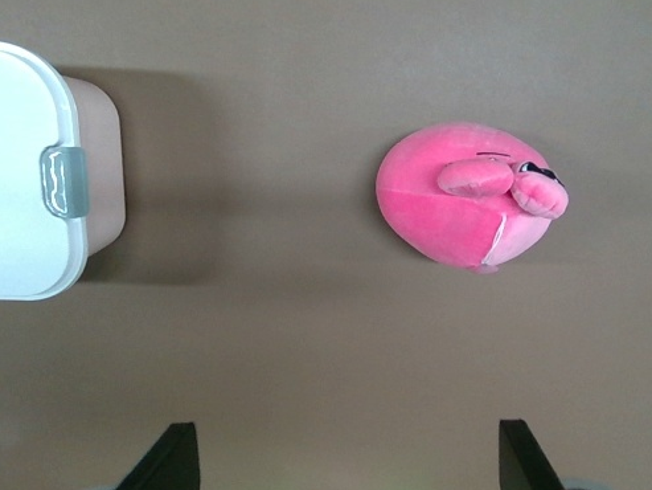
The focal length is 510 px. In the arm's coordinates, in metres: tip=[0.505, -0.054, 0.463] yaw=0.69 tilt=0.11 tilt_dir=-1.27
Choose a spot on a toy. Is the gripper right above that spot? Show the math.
Toy: at (468, 195)
Where the gripper would land: (384, 219)
Error right in the image ≈ 0.075 m
Error up in the image ≈ 0.038 m
Image right, in the arm's axes = (cos(yaw), sin(yaw)) = (cos(0.69), sin(0.69)) = (0.771, 0.637)
Image up, in the arm's axes = (-sin(yaw), cos(yaw)) = (-0.637, 0.771)
Move = error right * image right + error up * image up = 0.075 * (0.771, 0.637) + 0.038 * (-0.637, 0.771) = (0.034, 0.077) m
Goal = tip + move = (0.505, -0.054) + (0.034, 0.077) = (0.539, 0.023) m
Length of the move = sqrt(0.034^2 + 0.077^2) = 0.084 m
Lined up (within 0.02 m)? 0.084 >= 0.02, so no
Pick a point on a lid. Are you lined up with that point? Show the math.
Lid: at (23, 188)
Where the gripper would land: (384, 219)
Error right in the image ≈ -0.327 m
Error up in the image ≈ 0.045 m
Image right, in the arm's axes = (cos(yaw), sin(yaw)) = (cos(0.69), sin(0.69)) = (0.771, 0.637)
Image up, in the arm's axes = (-sin(yaw), cos(yaw)) = (-0.637, 0.771)
Move = error right * image right + error up * image up = -0.327 * (0.771, 0.637) + 0.045 * (-0.637, 0.771) = (-0.281, -0.174) m
Goal = tip + move = (0.505, -0.054) + (-0.281, -0.174) = (0.224, -0.228) m
Length of the move = sqrt((-0.281)^2 + (-0.174)^2) = 0.331 m
Lined up (within 0.02 m)? 0.331 >= 0.02, so no
